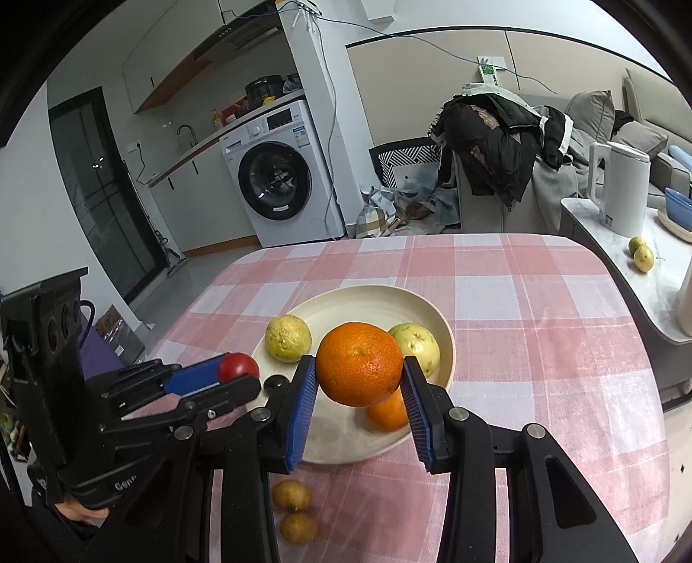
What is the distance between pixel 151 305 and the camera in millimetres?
1769

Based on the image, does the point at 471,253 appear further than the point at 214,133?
No

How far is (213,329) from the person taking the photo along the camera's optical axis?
14.59 inches

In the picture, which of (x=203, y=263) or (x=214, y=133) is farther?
(x=203, y=263)

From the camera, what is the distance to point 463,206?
3.411ft

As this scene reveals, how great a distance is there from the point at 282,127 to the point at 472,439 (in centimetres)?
151.1

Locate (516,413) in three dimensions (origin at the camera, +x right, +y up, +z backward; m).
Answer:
(0.127, -0.091, -0.169)

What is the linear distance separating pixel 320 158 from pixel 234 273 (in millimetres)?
1046

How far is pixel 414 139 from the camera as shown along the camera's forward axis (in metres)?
1.483

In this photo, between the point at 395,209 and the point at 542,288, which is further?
the point at 395,209

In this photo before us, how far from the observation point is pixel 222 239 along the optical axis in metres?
1.993

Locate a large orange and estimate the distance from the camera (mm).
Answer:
(359, 369), 106 mm

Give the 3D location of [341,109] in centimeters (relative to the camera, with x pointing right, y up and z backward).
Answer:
(-8.6, 102.4, -116.8)

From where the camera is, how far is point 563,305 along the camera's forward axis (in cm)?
22.9

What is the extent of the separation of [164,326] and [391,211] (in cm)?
165.0

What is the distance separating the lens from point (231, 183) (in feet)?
5.230

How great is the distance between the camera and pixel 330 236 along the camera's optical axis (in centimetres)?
155.4

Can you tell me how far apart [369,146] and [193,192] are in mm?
1431

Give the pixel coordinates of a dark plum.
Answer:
[276,382]
